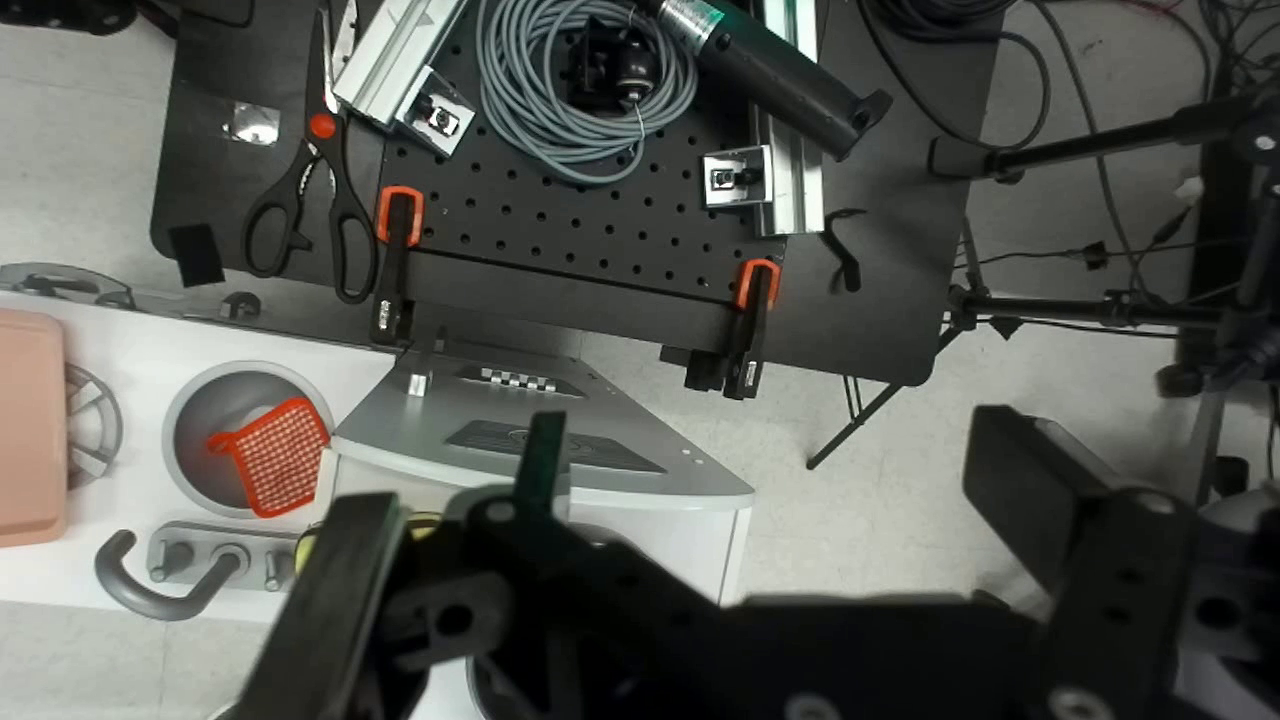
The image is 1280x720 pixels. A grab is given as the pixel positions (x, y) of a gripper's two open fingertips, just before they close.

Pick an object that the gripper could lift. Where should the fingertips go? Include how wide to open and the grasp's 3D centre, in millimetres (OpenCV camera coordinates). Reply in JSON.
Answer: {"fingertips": [[369, 262], [423, 268]], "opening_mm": 36, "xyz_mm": [-168, -66, 510]}

